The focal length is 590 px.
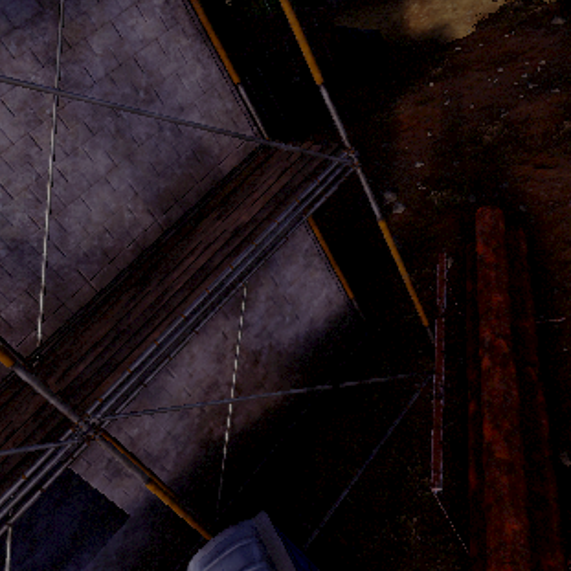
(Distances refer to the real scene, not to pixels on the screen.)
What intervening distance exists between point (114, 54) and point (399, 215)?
7.64m

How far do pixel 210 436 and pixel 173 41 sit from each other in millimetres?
5397

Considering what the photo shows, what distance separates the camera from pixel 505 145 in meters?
12.5

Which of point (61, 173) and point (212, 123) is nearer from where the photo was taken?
point (61, 173)

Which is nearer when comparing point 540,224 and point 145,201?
point 145,201

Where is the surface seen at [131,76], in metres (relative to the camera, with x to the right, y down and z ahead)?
(-1.73, -2.38, 6.56)

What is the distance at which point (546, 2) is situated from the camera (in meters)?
16.5

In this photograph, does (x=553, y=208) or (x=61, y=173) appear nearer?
(x=61, y=173)

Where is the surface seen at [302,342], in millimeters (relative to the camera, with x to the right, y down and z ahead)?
(277, 875, 9461)

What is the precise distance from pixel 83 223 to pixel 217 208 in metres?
1.55

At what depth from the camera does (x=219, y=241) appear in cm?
652

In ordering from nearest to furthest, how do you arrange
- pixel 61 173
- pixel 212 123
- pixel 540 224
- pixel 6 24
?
pixel 6 24 → pixel 61 173 → pixel 212 123 → pixel 540 224

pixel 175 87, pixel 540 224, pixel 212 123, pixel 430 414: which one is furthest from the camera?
pixel 540 224

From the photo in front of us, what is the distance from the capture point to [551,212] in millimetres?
10744

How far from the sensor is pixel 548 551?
646 centimetres

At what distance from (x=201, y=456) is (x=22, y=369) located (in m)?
4.32

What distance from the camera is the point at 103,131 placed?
653 cm

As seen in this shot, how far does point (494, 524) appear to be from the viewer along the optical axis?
6.52m

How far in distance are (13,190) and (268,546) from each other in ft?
14.8

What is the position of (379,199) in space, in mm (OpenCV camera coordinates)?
(2168, -2030, 13371)

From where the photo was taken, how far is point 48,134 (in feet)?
20.2

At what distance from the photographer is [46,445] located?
5.12 metres

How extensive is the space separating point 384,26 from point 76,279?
16835 mm
